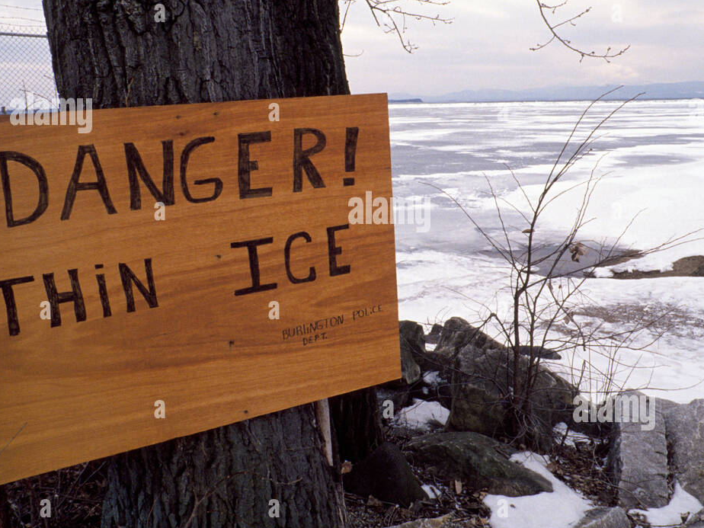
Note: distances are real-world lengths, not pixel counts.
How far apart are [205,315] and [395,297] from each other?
67 centimetres

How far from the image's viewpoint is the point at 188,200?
1.65 meters

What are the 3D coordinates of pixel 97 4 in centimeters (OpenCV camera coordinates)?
(-73, -75, 169)

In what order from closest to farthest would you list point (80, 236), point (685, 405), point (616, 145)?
point (80, 236), point (685, 405), point (616, 145)

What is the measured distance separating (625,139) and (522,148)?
7154mm

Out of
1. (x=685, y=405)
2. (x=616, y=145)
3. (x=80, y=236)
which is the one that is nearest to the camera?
(x=80, y=236)

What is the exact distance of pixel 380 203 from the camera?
6.30 ft

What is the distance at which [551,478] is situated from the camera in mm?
3157

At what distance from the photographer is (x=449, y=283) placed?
23.4 feet

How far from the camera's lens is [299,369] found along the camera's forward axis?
6.06ft

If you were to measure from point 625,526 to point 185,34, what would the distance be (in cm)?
278

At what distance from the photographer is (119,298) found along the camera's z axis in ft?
5.30

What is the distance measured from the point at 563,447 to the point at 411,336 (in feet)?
4.80

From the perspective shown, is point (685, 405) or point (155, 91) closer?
point (155, 91)

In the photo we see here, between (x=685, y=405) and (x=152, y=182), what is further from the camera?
(x=685, y=405)

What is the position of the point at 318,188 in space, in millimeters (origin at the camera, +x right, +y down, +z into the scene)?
(-102, -236, 1805)

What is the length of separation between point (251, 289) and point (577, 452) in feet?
9.02

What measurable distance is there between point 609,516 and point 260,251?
2.15 m

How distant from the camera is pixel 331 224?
1834 mm

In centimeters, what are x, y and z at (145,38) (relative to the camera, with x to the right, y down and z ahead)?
(-60, -66, 170)

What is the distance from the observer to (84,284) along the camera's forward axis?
1587mm

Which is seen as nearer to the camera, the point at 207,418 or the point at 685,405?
the point at 207,418

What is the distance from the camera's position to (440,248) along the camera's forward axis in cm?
891
